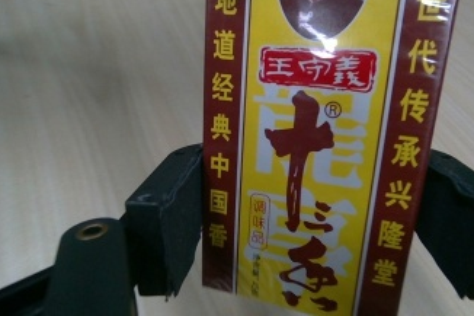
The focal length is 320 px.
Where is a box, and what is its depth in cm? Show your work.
Pixel: (329, 40)
Edges: (204, 136), (430, 141)
Size in the image = √((430 - 204)² + (141 - 136)²) = 226 px
Real size ≈ 5.2 cm
Depth = focal length × real size / size in the image = 320 × 5.2 / 226 = 7.4 cm
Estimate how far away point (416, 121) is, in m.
0.067
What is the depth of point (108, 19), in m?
0.244
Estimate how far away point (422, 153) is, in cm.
6.8
